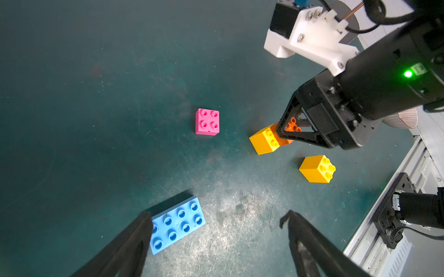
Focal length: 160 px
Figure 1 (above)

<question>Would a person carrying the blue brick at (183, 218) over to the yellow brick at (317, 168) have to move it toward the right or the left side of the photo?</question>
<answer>right</answer>
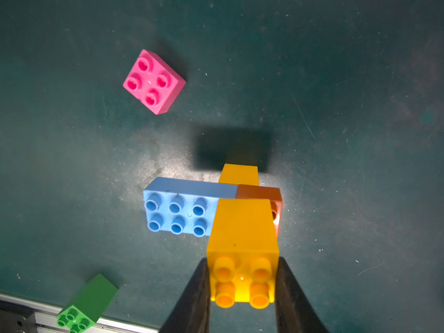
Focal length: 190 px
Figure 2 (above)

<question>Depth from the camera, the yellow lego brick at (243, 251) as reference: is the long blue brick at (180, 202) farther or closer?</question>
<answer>farther</answer>
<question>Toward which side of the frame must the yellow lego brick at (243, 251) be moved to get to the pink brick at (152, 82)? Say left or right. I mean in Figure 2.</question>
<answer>left</answer>
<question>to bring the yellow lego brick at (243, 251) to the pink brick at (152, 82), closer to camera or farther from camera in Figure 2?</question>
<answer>farther</answer>
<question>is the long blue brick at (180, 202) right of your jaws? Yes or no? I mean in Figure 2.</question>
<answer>No</answer>
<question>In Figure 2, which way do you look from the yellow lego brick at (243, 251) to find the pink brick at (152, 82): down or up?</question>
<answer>up</answer>
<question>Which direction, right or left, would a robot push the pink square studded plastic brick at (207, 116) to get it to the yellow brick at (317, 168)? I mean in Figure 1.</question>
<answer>right</answer>
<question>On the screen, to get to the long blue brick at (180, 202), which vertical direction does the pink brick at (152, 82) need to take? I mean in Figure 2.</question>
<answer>down</answer>
